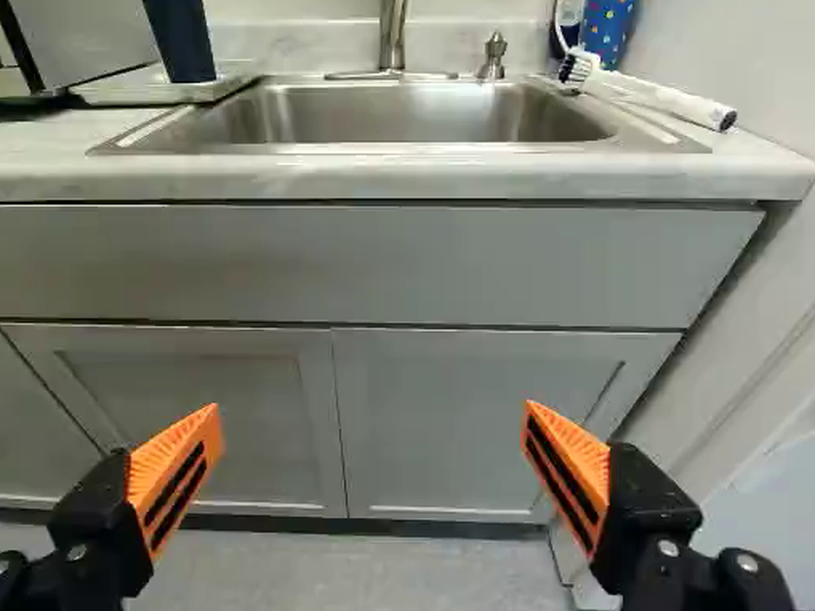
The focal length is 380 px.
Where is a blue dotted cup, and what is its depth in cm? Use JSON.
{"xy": [612, 5], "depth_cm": 64.8}
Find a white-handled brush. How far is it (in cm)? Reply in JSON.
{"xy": [583, 74], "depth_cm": 58.7}
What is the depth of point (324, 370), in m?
0.548
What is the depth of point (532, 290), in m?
0.444
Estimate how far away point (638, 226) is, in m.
0.386
